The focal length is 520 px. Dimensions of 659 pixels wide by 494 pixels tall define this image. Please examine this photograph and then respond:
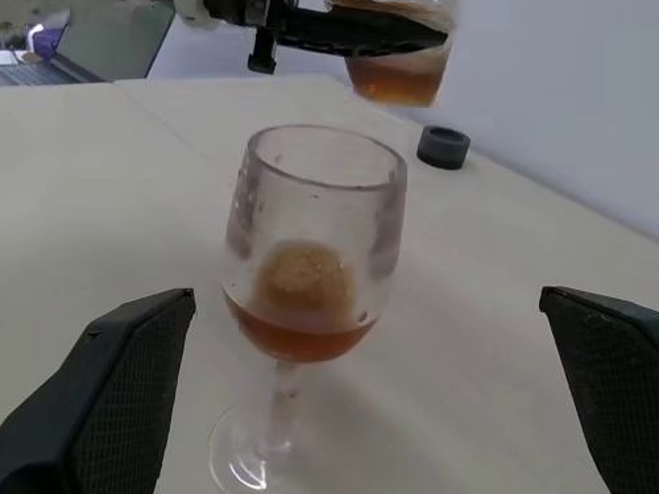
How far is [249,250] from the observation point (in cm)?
18.3

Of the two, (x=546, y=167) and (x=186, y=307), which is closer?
(x=186, y=307)

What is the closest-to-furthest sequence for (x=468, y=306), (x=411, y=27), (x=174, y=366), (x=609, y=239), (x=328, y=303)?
1. (x=174, y=366)
2. (x=328, y=303)
3. (x=411, y=27)
4. (x=468, y=306)
5. (x=609, y=239)

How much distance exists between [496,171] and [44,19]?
0.573 metres

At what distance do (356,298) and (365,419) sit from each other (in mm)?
146

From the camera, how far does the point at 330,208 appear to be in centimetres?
16.5

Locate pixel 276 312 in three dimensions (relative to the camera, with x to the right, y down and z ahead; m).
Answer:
(-0.019, 0.024, 0.188)

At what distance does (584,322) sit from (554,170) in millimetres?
657

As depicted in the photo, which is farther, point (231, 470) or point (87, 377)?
point (231, 470)

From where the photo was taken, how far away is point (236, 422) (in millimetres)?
287

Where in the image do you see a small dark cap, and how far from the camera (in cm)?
(442, 145), 65.3 cm

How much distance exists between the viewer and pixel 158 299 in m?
0.092

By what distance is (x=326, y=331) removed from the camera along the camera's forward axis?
19.1 centimetres

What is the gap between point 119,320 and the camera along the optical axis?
0.078 m

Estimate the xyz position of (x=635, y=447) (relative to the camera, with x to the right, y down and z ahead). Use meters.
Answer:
(0.044, 0.029, 0.075)

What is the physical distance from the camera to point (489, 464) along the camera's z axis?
0.300 metres

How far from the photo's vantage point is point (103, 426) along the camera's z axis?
64 millimetres
